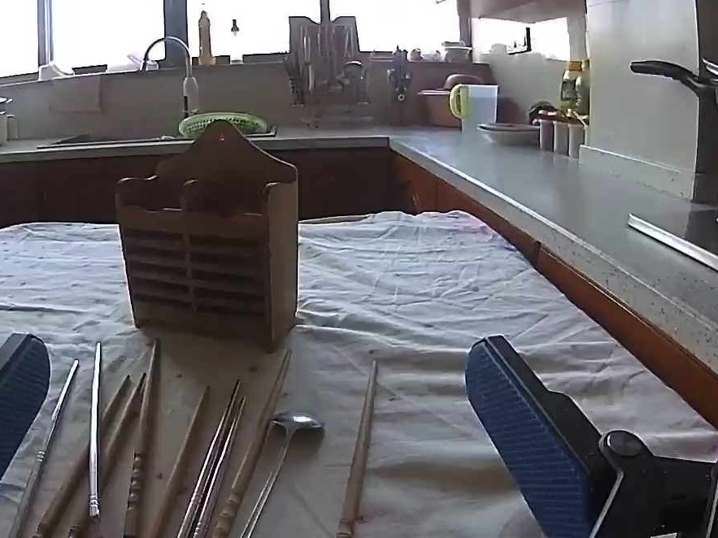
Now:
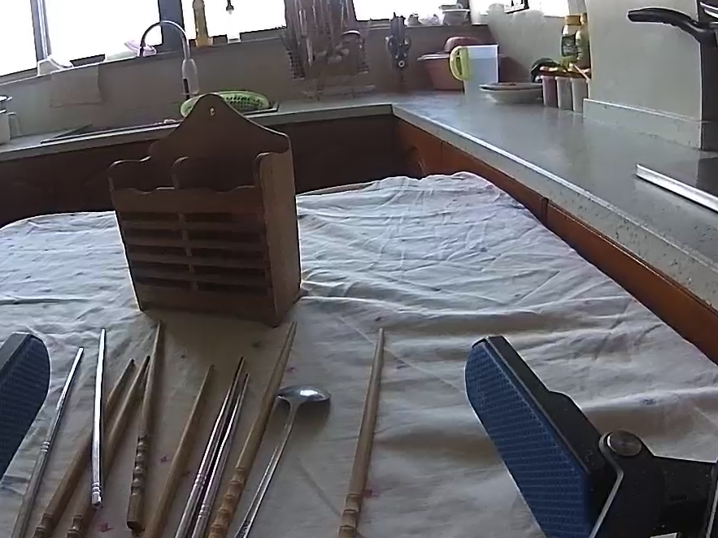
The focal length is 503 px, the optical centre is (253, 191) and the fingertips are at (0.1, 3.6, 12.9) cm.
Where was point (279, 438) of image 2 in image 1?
[274, 461]
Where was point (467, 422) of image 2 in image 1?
[457, 454]
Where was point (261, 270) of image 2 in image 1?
[260, 296]
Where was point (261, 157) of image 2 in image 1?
[270, 186]
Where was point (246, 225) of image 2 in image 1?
[250, 251]
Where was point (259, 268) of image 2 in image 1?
[259, 294]
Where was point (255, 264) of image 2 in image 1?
[255, 290]
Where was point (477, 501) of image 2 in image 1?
[467, 530]
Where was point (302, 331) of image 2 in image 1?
[297, 358]
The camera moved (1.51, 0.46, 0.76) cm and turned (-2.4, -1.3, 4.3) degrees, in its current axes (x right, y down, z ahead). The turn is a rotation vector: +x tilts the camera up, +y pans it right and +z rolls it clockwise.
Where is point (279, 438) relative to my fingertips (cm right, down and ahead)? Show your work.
Match in image 1: (274, 461)
Lens distortion: too large to triangulate
Estimated depth ≈ 26.6 cm
Right of the camera ≈ 1.5 cm
Down from the camera ≈ 14.3 cm
From the fingertips = (right, down, depth) - fingertips = (1.5, 14.3, 26.6) - (0.1, 3.6, 12.9) = (1.4, 10.7, 13.7) cm
Would the fingertips close on that exact spot? no
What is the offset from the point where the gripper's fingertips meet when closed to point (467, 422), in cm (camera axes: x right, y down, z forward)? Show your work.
Match in image 1: (457, 454)
Lens distortion: too large to triangulate
Estimated depth ≈ 24.7 cm
Right of the camera ≈ 12.2 cm
Down from the camera ≈ 13.2 cm
From the fingertips = (right, down, depth) - fingertips = (12.2, 13.2, 24.7) - (0.1, 3.6, 12.9) = (12.1, 9.6, 11.8) cm
Would the fingertips close on that exact spot? no
